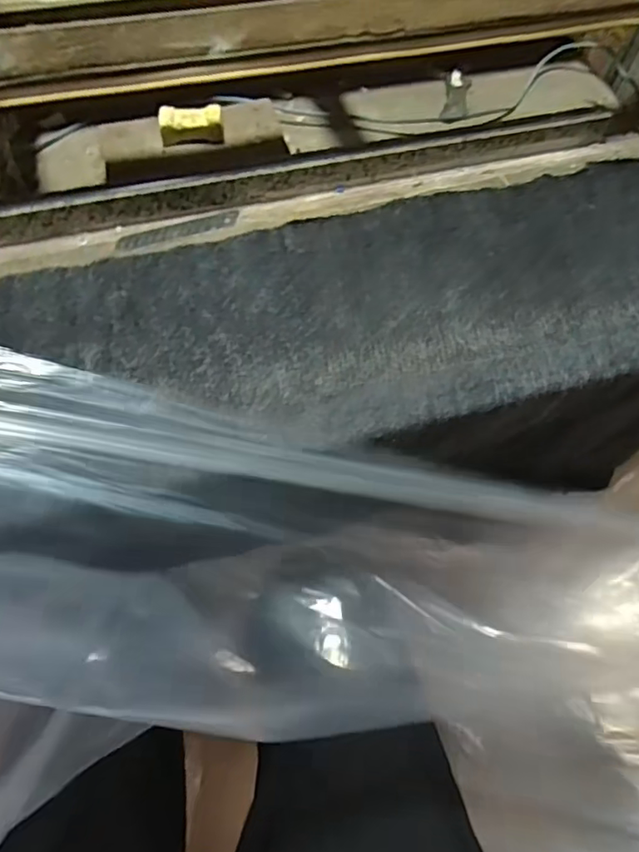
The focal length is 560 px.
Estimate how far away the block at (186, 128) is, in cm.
45.1
